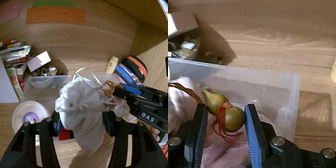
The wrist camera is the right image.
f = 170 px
> what depth is the spot at pixel (284, 78) at
(in cm) Return JSON.
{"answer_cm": 19.3}
> How far into the scene is the spot at pixel (247, 59), counting from the camera, in cm? Return JSON.
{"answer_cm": 34.1}
> Does the spot at pixel (227, 47) or the spot at pixel (330, 5) sit farther from the camera? Return JSON.
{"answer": "spot at pixel (227, 47)"}
